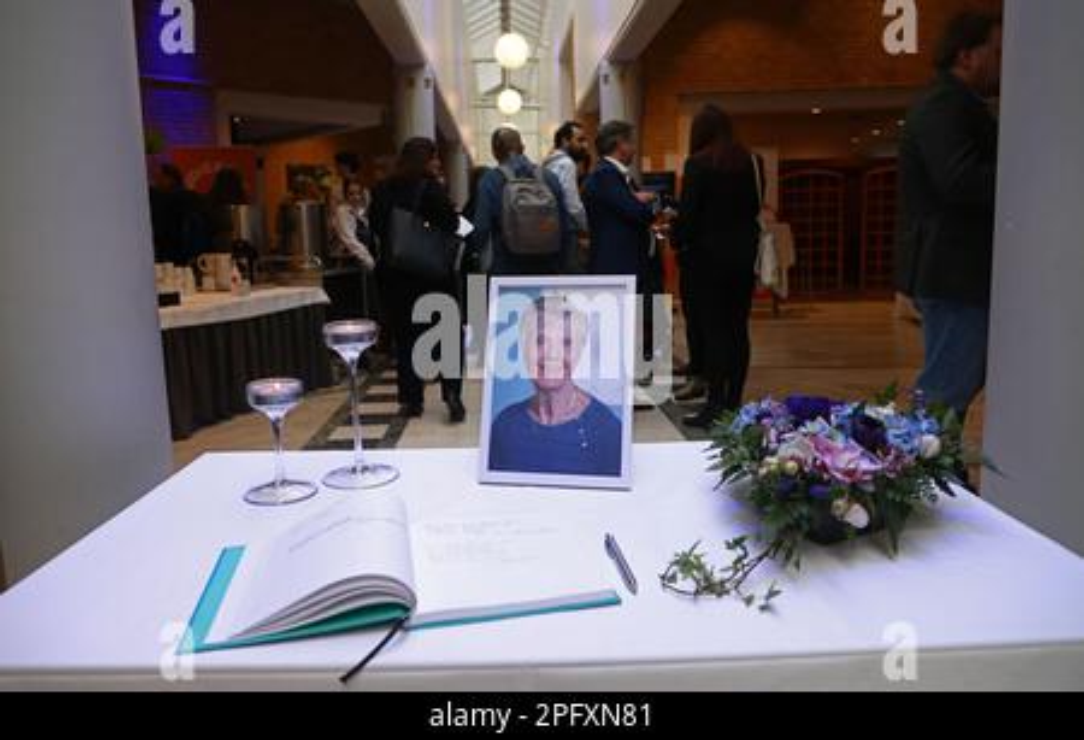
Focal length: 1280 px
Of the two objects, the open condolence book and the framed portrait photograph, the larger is the open condolence book.
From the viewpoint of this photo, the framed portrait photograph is 5 ft away.
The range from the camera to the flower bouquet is 4 ft.
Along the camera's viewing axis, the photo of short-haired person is 5 ft out.
